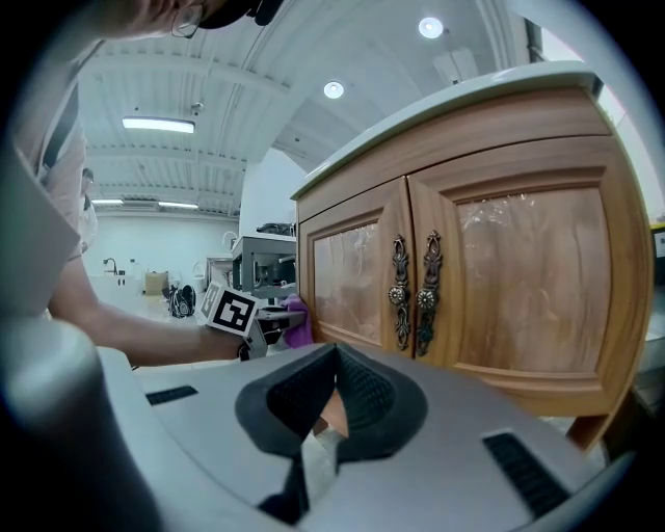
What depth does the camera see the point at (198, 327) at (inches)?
7.9 inches

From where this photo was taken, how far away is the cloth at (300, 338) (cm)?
32.1 centimeters

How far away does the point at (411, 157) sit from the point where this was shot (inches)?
6.6 inches

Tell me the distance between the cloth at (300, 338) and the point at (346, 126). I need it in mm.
6809 millimeters

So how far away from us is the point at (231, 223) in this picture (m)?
4.822 meters

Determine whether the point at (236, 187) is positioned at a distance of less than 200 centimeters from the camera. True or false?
false

